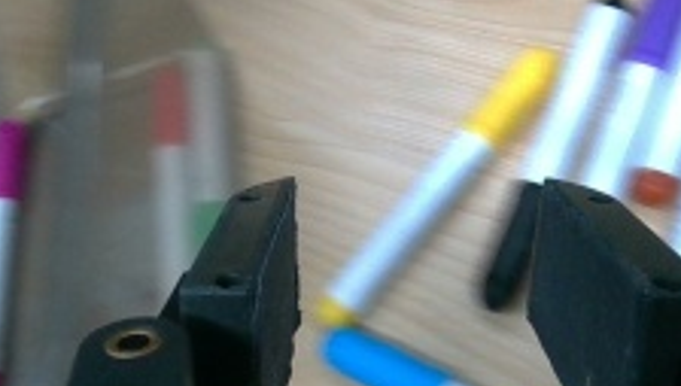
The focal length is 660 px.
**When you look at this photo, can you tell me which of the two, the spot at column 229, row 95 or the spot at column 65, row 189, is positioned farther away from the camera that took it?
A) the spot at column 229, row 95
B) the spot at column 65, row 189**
A

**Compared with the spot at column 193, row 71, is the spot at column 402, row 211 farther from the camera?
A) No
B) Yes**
A

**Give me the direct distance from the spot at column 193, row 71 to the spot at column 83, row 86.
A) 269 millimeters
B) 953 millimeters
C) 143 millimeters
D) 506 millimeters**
C

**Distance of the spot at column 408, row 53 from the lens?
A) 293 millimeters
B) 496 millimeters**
A

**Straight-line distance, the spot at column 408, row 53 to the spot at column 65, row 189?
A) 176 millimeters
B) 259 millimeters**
A

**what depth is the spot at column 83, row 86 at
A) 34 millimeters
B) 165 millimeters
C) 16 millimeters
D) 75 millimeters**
B

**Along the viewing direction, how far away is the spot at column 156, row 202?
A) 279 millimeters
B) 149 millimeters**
A

